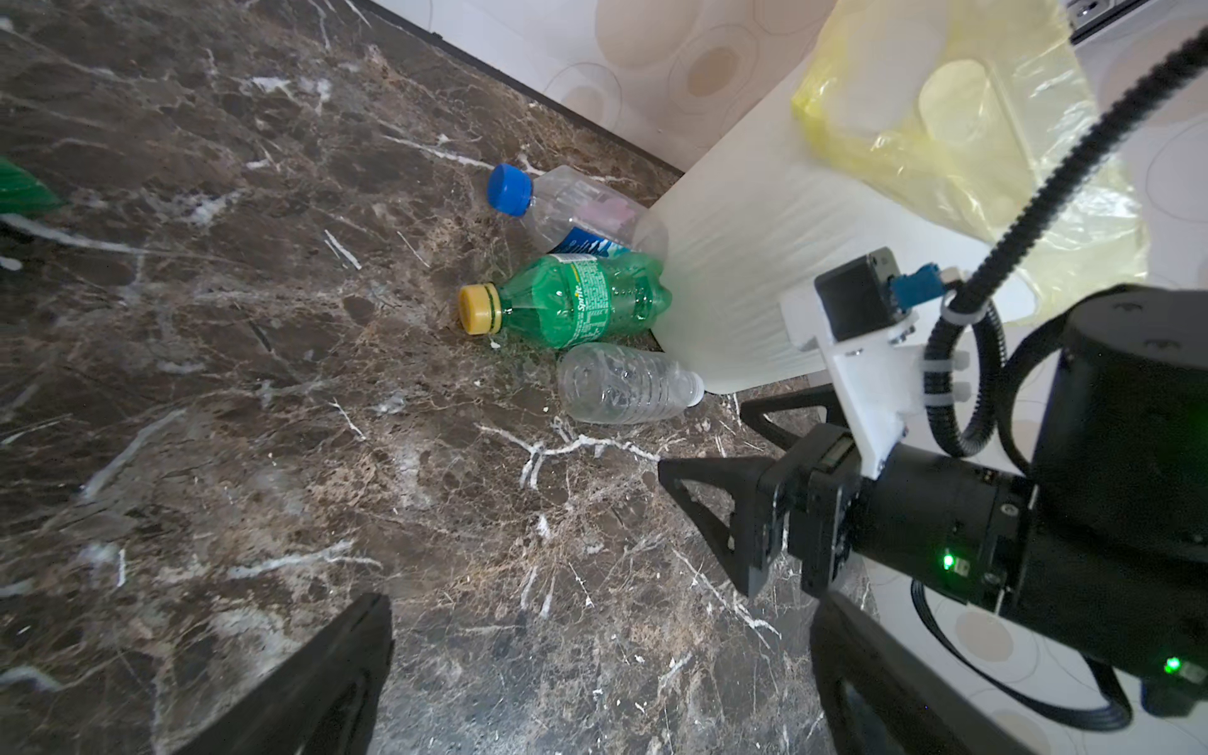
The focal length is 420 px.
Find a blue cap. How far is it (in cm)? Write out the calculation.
Pixel: (509, 190)
Opposite edges: (488, 182), (531, 198)
Size in the image = sqrt((531 - 488)^2 + (198 - 182)^2) = 46 px
Actual size: about 3.2 cm
Depth = focal length * actual size / size in the image = 420 * 3.2 / 46 = 29.2 cm
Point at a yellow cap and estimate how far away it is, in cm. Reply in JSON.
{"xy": [480, 307], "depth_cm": 26.7}
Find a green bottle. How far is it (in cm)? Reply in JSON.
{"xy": [572, 300], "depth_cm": 28.6}
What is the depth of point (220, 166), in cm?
22.0
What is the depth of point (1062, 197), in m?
0.143
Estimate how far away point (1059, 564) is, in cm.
15.5
